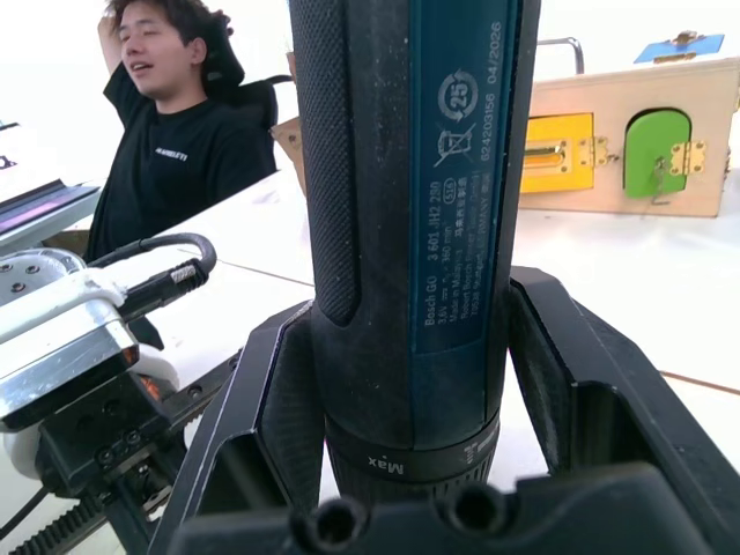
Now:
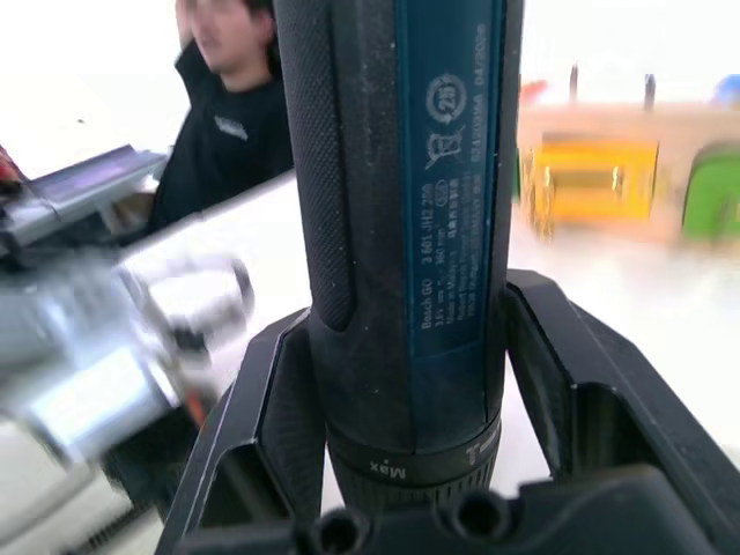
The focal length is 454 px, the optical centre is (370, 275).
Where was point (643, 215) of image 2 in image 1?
[587, 185]
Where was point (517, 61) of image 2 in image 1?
on the gripper
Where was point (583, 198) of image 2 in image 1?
[529, 174]
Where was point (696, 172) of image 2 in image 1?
[630, 138]
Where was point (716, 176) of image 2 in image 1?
[648, 139]
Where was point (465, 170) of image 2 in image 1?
on the gripper
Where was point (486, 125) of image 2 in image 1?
on the gripper
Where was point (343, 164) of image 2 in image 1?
on the gripper
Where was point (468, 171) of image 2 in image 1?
on the gripper
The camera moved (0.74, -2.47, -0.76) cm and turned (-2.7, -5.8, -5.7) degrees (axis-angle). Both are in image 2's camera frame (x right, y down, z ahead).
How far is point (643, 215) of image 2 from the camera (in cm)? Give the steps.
Match in image 1: (587, 185)
Lens distortion: small
Without the rotation = (587, 185) rotated by (2.7, 5.8, 5.7) degrees = (659, 183)
Shift in y = 183 - 215 = -32 px
Pixels from centre = 183 - 275 = -92 px
Depth = (focal length · move down - pixels from centre · move ahead) / shift = (454 · (-2.47) - (-92) · (-0.76)) / (-32) = (-1121.38 - 69.92) / (-32) = -1191.3 / (-32) = 37.2 cm
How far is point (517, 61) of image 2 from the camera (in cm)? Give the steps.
Match in image 1: it moves with the camera, so can't triangulate
Depth ≈ 6.1 cm
